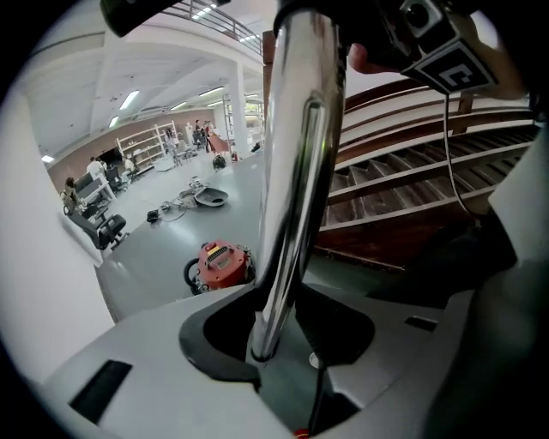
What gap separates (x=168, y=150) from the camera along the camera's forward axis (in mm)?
3959

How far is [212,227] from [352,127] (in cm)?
207.3

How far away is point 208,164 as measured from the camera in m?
3.79

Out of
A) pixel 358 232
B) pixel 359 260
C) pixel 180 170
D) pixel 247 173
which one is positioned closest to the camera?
pixel 358 232

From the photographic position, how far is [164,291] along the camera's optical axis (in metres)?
0.76

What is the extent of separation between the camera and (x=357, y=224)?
2.498 ft

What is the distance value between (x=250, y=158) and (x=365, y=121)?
10.027 feet

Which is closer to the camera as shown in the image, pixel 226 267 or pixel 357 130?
pixel 226 267

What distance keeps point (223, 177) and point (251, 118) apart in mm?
2411

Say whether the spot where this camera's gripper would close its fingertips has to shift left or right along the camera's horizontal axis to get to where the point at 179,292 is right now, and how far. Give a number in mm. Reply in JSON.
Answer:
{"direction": "left", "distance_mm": 708}

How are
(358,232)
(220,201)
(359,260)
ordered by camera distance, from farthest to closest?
(220,201) → (359,260) → (358,232)

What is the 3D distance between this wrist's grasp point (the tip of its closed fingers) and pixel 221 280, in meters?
0.47

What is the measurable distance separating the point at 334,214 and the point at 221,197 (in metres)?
1.42

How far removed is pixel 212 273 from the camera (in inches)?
19.86

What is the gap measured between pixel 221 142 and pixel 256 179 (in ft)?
9.12

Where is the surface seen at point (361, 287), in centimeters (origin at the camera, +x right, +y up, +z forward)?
(67.6, -51.8, 83.6)

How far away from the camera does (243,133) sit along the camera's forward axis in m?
2.87

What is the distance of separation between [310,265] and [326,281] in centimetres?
17.9

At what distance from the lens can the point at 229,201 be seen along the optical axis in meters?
1.72

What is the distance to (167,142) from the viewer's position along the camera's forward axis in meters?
3.82

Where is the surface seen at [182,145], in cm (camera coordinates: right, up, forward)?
(-397.4, 327.7, 444.2)

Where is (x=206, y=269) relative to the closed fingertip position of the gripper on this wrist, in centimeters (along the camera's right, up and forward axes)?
(-31.1, -16.3, 41.0)

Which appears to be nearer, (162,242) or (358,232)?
(358,232)

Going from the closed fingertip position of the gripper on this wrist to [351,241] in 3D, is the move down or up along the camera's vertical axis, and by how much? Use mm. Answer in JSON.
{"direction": "down", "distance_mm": 95}

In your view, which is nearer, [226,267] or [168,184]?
[226,267]

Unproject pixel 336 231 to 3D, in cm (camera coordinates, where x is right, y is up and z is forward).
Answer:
(43.8, -7.6, 86.5)

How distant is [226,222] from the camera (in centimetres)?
136.8
